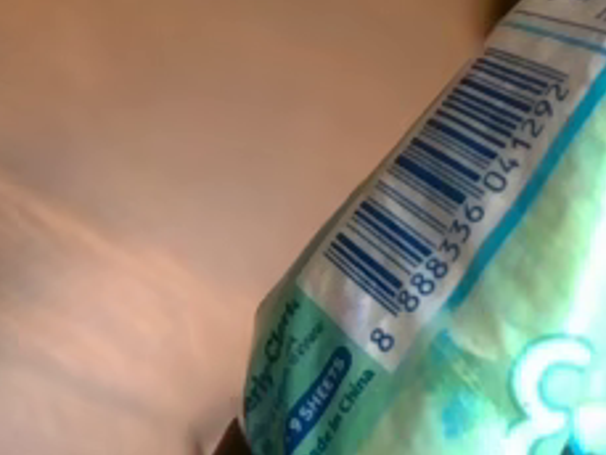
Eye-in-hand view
The camera depth at the spot at pixel (181, 191) is 18.8 inches.
Seen from the camera, the spot at pixel (424, 287) lies at a depth of 2.9 inches.
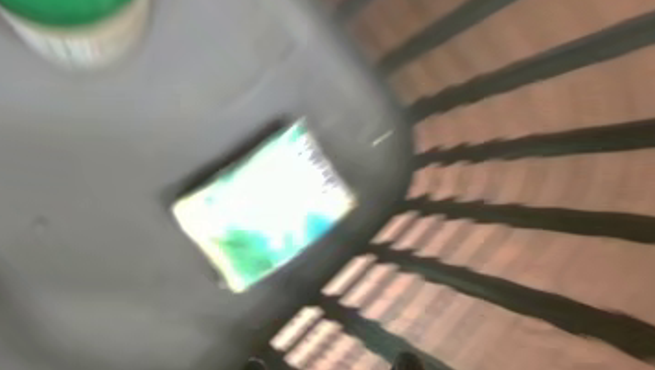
The camera depth at the spot at pixel (543, 203) is 8.8 inches.
Seen from the camera, the spot at pixel (365, 201) lies at a depth of 13.1 inches.
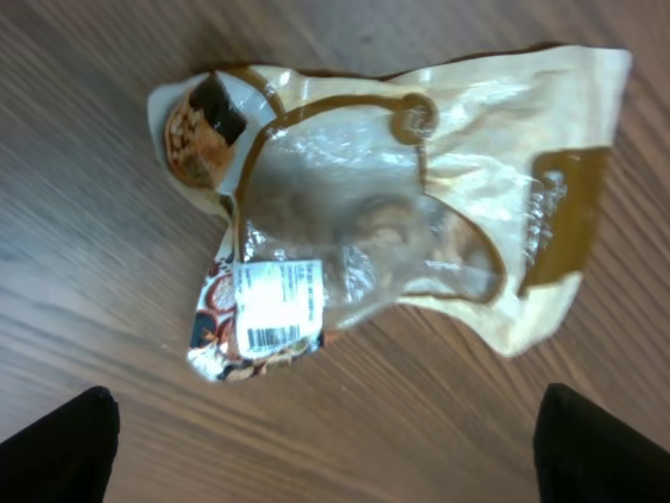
The camera depth at the spot at pixel (652, 46) is 8.5 inches.
Seen from the camera, the spot at pixel (172, 182) lies at a depth of 7.7 inches.
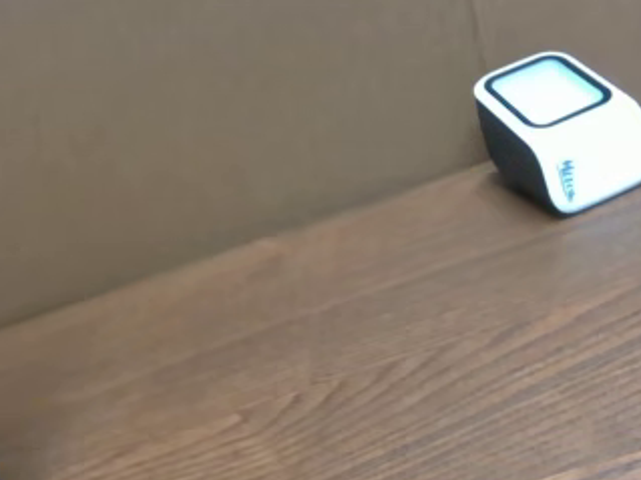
The camera depth at the spot at pixel (9, 308) is 26.1 inches.
Seen from the camera, the spot at pixel (533, 43) lies at a depth of 22.8 inches.
